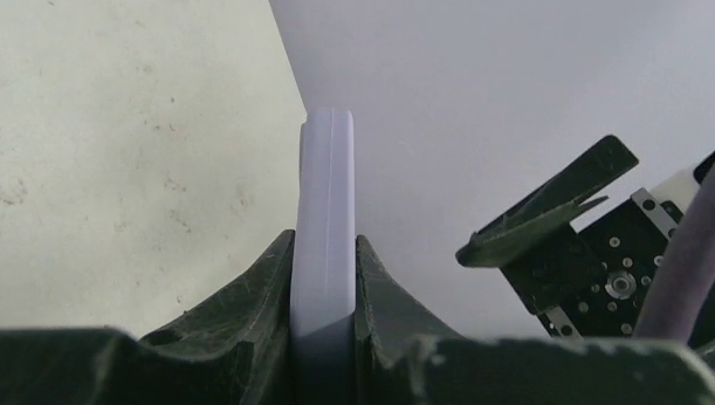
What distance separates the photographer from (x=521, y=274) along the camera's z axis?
0.304m

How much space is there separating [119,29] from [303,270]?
409 mm

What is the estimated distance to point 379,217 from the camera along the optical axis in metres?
0.841

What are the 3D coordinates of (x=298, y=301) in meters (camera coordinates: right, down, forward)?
(-0.011, 0.019, 0.096)

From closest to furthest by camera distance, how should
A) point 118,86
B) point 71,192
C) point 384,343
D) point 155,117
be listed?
1. point 384,343
2. point 71,192
3. point 118,86
4. point 155,117

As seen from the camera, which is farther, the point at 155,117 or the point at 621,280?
the point at 155,117

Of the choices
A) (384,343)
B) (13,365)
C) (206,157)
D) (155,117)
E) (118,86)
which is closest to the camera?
(13,365)

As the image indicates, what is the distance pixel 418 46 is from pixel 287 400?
0.715 metres

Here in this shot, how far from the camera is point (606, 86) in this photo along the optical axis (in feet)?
2.316

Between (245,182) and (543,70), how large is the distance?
0.452m

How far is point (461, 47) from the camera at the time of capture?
735 mm

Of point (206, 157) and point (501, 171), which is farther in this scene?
point (501, 171)

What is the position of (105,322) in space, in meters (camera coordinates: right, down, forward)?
(-0.174, 0.083, 0.347)

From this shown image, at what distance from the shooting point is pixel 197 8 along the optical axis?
0.544 meters

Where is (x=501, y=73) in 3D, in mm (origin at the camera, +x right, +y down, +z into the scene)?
(208, -188, 732)

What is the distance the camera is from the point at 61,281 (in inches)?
12.64

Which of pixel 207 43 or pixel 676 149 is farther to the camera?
pixel 676 149

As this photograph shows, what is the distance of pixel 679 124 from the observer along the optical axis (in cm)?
70.0

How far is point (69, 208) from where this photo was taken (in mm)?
338

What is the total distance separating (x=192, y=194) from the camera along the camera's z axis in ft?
1.532

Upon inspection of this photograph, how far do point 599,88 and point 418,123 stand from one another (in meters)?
0.259

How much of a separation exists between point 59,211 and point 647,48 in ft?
2.361

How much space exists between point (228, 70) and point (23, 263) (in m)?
0.341
